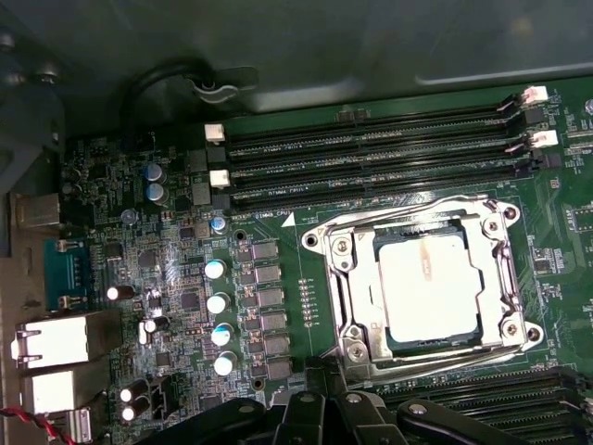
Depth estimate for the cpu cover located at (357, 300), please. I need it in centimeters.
16.1 centimetres

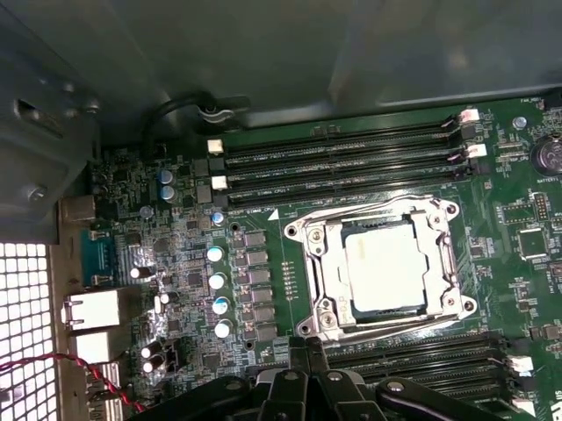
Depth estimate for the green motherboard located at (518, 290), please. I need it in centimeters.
19.9 centimetres

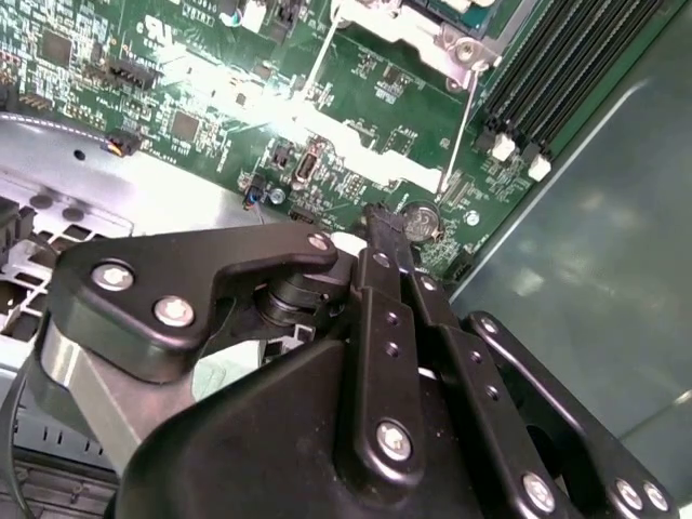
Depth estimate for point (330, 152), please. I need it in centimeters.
20.5 centimetres

